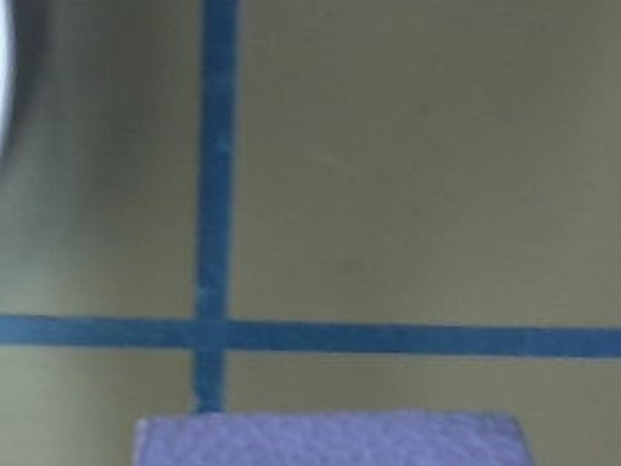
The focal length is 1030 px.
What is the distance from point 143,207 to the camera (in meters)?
0.293

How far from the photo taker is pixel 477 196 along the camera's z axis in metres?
0.303

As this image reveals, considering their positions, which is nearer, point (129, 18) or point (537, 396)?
point (129, 18)

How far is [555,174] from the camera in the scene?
11.96 inches

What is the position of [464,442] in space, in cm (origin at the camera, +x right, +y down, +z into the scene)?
(2.2, 3.0, 14.6)

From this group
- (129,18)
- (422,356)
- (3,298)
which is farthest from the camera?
(422,356)

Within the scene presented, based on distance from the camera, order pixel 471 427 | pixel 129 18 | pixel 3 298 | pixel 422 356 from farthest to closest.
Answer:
1. pixel 422 356
2. pixel 3 298
3. pixel 129 18
4. pixel 471 427

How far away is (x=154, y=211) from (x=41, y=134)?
0.038m

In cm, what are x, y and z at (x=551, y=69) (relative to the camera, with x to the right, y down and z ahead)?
(6.7, -4.6, 29.4)

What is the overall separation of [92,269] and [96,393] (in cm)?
4.0

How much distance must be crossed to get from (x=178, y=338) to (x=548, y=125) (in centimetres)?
12.5

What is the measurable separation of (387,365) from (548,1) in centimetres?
11.6

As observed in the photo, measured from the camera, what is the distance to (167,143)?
28.8cm

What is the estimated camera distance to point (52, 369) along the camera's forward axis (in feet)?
1.001

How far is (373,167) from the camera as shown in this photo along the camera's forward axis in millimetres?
297

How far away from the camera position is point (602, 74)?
11.66 inches

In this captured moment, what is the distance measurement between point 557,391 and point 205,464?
0.207 m

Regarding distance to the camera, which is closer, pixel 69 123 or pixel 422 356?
pixel 69 123

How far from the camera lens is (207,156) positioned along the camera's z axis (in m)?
0.290

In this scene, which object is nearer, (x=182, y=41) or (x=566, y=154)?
(x=182, y=41)

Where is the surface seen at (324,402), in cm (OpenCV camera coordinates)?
(0.4, 5.3, 31.9)

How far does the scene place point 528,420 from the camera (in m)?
0.329

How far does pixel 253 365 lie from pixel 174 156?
2.74 inches
